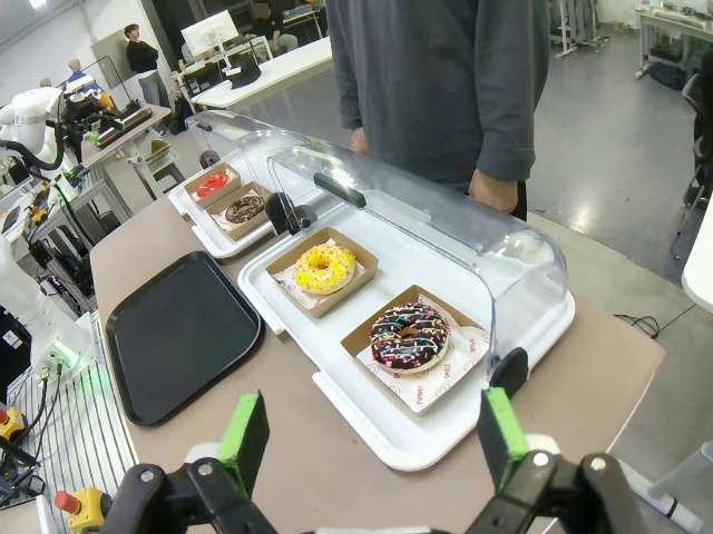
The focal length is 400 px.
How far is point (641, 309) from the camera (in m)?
1.26
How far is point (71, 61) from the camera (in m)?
3.54
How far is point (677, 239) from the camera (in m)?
1.38
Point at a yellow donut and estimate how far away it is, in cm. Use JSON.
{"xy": [325, 267], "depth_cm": 60.4}
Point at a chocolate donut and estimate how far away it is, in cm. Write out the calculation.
Location: (409, 336)
Edges: (371, 337), (447, 337)
Apparent span = 447 - 371 = 76 px
True span ≈ 8.8 cm
Distance from the camera = focal length · true span / apparent span = 400 · 8.8 / 76 = 46.3 cm
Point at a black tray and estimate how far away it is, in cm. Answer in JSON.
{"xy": [186, 327], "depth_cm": 63.6}
